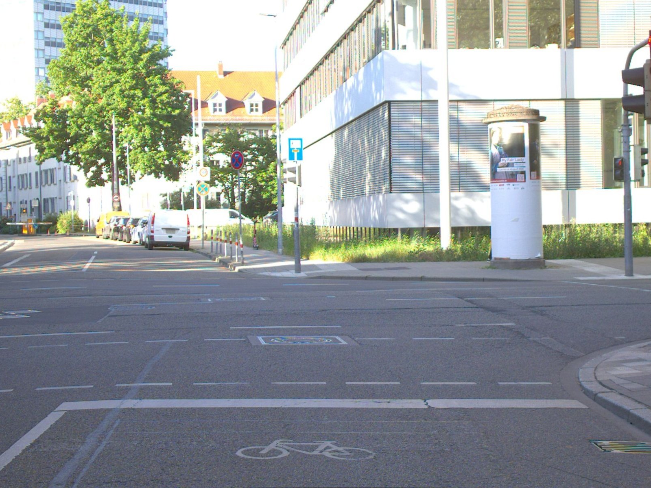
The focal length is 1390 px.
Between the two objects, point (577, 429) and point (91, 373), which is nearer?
point (577, 429)

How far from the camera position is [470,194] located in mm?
47143

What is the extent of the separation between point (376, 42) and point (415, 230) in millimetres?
13433

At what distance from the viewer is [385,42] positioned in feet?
170

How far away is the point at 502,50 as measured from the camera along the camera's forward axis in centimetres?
4712

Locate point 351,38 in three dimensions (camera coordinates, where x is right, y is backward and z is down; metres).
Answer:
(1.13, -59.75, -8.75)

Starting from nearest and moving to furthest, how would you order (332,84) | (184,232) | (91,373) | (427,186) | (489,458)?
(489,458) < (91,373) < (427,186) < (184,232) < (332,84)

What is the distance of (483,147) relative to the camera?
155 ft

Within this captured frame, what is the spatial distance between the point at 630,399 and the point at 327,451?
3.38 m

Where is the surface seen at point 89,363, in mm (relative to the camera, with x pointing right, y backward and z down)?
(-2486, -14727, 1256)

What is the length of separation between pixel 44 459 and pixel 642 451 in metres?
3.98

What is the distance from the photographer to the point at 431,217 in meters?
47.0

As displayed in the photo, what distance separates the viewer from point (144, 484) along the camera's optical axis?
26.7 feet

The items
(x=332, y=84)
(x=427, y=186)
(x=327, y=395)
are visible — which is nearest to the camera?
(x=327, y=395)

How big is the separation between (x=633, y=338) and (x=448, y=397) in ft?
19.1

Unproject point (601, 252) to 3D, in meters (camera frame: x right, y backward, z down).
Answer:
(8.02, -40.34, 0.25)

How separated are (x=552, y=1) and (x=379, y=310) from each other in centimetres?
3376

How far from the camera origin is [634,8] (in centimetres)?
4768

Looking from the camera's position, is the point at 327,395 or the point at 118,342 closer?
the point at 327,395

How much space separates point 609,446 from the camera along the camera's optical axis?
9701mm

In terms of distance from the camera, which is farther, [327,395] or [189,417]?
[327,395]

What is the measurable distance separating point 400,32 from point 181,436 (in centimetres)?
3891

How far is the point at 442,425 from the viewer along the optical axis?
10494mm
